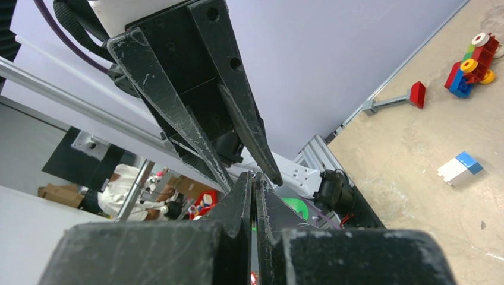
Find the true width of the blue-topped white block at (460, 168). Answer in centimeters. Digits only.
4.5
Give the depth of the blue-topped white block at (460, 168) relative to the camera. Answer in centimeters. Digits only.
48.0
